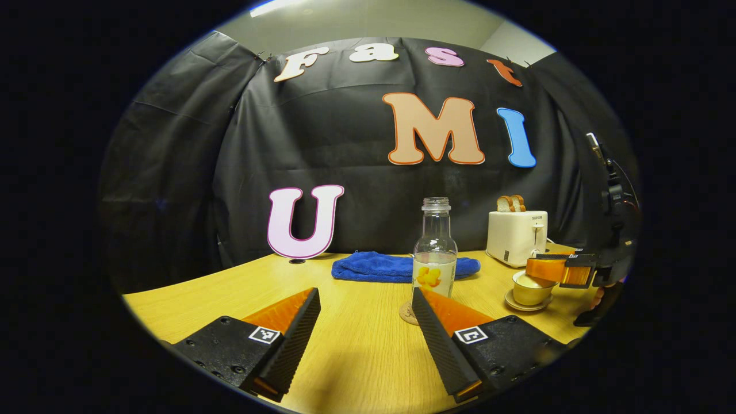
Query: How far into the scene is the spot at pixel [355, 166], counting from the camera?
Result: ~67.6cm
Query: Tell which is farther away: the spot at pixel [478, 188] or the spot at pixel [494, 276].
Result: the spot at pixel [478, 188]
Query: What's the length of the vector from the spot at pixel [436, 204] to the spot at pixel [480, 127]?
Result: ~64.4cm
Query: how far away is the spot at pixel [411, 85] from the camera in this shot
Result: ~60.7cm
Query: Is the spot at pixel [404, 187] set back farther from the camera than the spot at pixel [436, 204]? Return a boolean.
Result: true
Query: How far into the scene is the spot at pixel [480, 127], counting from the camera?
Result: ~59.5cm
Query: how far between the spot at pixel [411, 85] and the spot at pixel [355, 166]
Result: ~48.2cm
